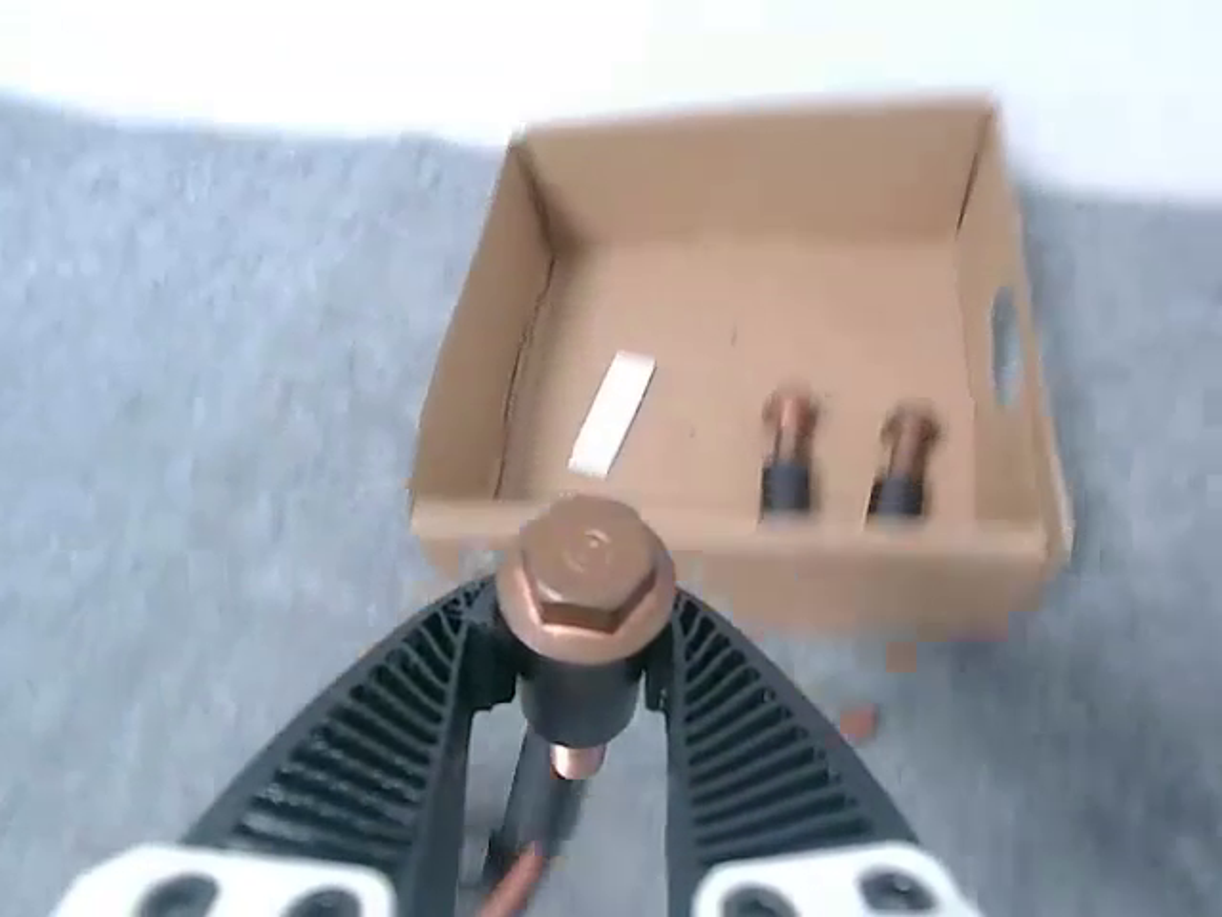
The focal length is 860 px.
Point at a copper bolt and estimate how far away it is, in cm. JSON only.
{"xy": [587, 574], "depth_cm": 10.9}
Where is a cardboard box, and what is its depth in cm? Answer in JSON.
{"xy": [829, 247], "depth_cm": 38.7}
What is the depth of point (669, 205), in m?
0.381
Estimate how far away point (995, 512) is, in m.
0.292
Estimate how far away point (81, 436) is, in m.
0.401
